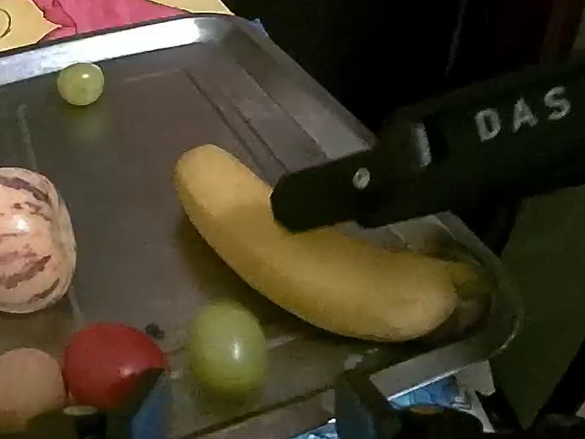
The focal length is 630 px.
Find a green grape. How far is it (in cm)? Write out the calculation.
Pixel: (225, 333)
Opposite edges: (228, 302), (228, 395)
Size in pixels = 395 − 302 = 93 px
Actual size ≈ 2.9 cm
Depth = focal length × actual size / size in pixels = 630 × 2.9 / 93 = 19.6 cm
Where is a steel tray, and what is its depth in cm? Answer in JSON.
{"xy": [187, 80], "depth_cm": 36.2}
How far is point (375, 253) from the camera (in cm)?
20.5
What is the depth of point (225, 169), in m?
0.24
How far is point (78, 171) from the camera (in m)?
0.29
